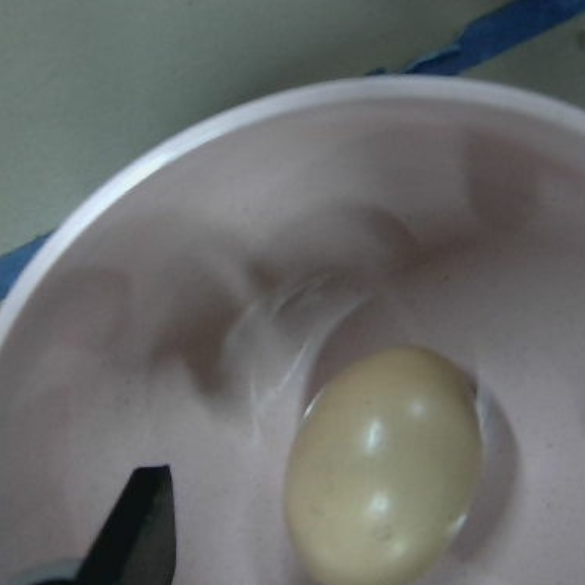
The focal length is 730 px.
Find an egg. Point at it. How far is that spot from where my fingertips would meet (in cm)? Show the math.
Where the fingertips would meet: at (386, 483), depth ≈ 16.0 cm
Egg: at (384, 464), depth ≈ 15.4 cm
Ahead = object depth - fingertip depth = 15.4 - 16.0 = -0.6 cm
Right of the fingertips ≈ -0.1 cm
Down from the fingertips ≈ -0.6 cm
Straight-line distance = √(ahead² + right² + down²) = √((-0.6)² + (-0.1)² + (-0.6)²) = 0.9 cm
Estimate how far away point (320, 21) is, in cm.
17.5
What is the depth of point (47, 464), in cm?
14.0
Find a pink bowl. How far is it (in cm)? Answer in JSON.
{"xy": [532, 236], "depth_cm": 15.9}
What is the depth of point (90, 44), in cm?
17.6
